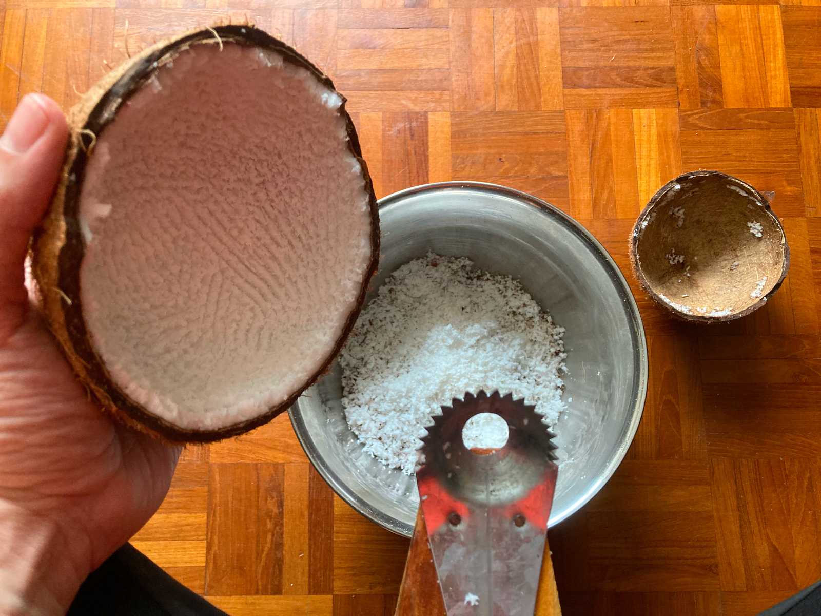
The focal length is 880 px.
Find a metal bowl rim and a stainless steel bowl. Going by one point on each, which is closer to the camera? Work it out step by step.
Metal bowl rim: pixel (630, 314), depth ≈ 56.7 cm
Stainless steel bowl: pixel (554, 288), depth ≈ 62.7 cm
Comparison: 56.7 < 62.7
Closer: metal bowl rim
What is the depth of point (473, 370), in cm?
61.6
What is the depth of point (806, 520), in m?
0.644
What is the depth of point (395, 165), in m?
0.664
